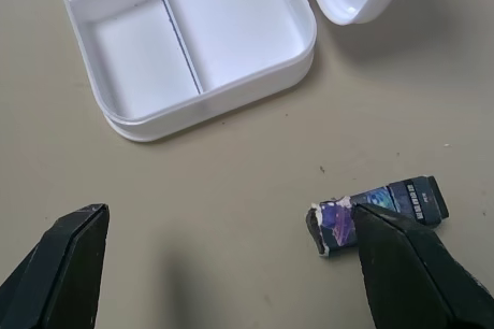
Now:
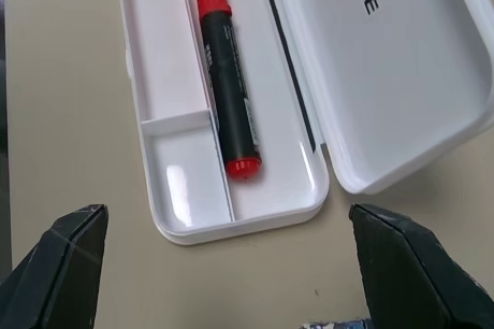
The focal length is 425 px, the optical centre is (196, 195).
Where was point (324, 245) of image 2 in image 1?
[323, 109]
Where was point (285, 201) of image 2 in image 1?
[264, 62]
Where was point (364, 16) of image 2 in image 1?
out of view
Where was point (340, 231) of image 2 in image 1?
[341, 91]
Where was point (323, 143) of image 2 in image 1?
out of view
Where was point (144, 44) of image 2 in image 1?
out of view
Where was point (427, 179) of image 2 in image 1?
[442, 4]
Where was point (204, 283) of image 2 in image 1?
[179, 182]
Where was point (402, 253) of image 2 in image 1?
on the gripper
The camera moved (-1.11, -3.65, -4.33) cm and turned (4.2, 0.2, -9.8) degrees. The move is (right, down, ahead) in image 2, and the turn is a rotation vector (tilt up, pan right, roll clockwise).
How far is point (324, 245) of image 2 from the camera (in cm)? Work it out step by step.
Same point in image 1: (323, 109)
Lens distortion: small
With the camera's turn undone = (323, 109) rotated by (-4.2, -0.2, 9.8) degrees = (330, 163)
Shift in y = 163 - 245 = -82 px
Pixels from centre = 163 - 195 = -32 px
Depth = (focal length × move down - pixels from centre × move ahead) / shift = (425 × (-3.65) - (-32) × (-4.33)) / (-82) = (-1551.25 - 138.56) / (-82) = -1689.81 / (-82) = 20.6 cm
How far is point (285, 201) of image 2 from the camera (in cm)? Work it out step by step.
Same point in image 1: (264, 62)
Lens distortion: small
With the camera's turn undone = (264, 62) rotated by (-4.2, -0.2, 9.8) degrees = (280, 108)
Shift in y = 108 - 201 = -93 px
Pixels from centre = 108 - 195 = -87 px
Depth = (focal length × move down - pixels from centre × move ahead) / shift = (425 × (-3.65) - (-87) × (-4.33)) / (-93) = (-1551.25 - 376.71) / (-93) = -1927.96 / (-93) = 20.7 cm
